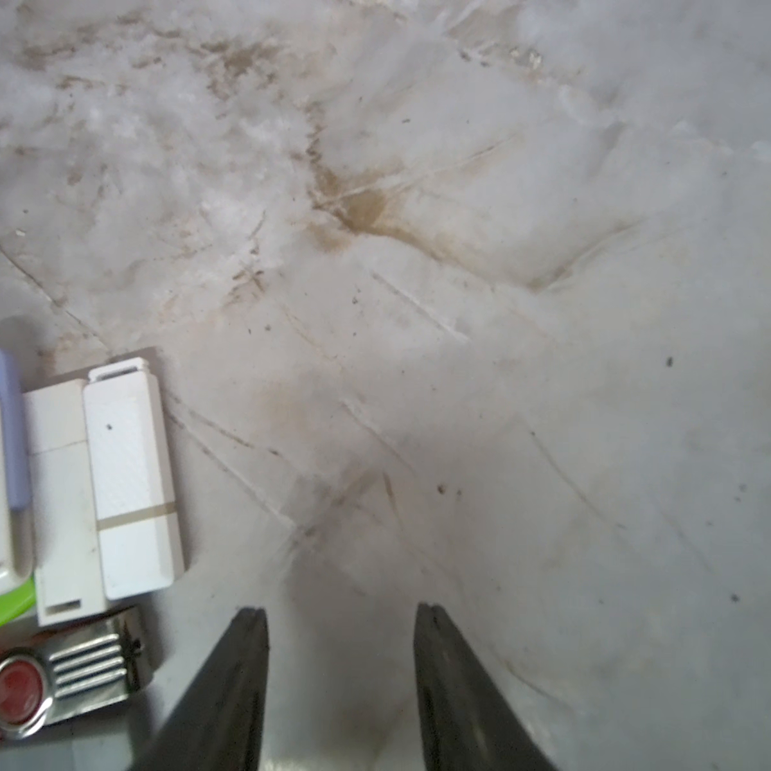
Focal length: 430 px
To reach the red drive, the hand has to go left.
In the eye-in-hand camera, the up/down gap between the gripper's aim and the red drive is 0.019 m down.
